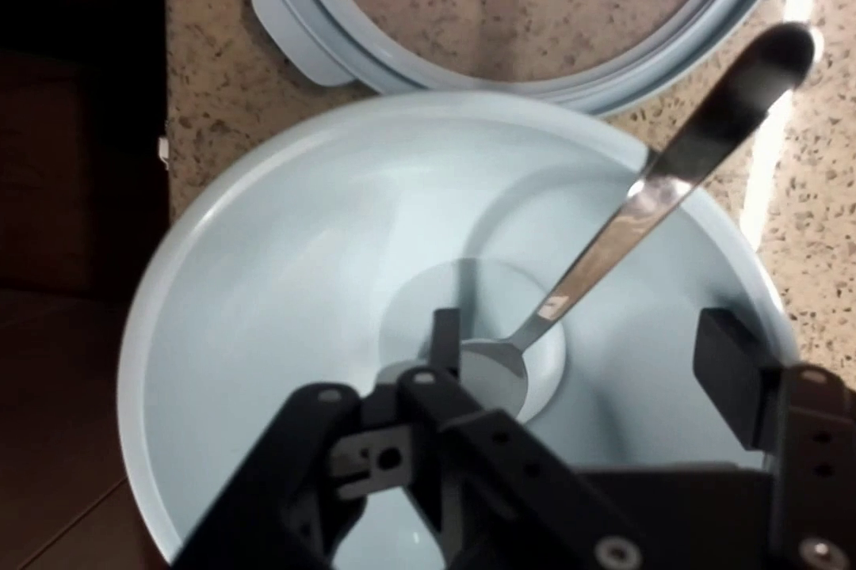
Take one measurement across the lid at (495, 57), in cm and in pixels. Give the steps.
Real size: about 14.3 cm
Edge pixels: (288, 57), (703, 57)
Size in pixels = 703 - 288 = 415 px
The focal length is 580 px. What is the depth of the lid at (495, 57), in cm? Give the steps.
Distance from the camera = focal length * real size / size in pixels = 580 * 14.3 / 415 = 20.0 cm
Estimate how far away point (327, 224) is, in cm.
18.2
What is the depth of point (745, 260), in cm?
14.5
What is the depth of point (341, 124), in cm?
14.1
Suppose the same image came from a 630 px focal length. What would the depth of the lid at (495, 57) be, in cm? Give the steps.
Distance from the camera = focal length * real size / size in pixels = 630 * 14.3 / 415 = 21.7 cm
